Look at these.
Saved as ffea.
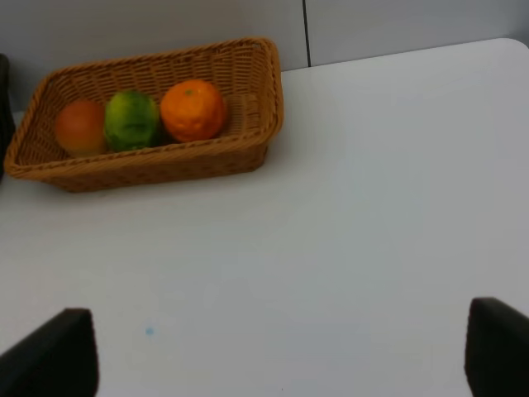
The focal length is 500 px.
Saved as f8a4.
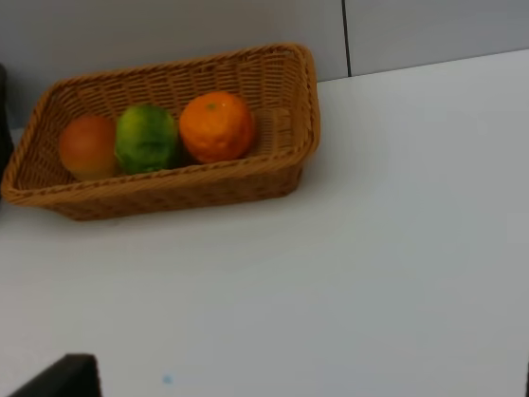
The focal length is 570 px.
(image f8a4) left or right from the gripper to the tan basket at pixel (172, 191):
left
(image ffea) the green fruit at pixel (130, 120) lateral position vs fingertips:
left 140 millimetres
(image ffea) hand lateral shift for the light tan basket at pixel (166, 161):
left 98 millimetres
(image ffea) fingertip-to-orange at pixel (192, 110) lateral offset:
left 79 millimetres
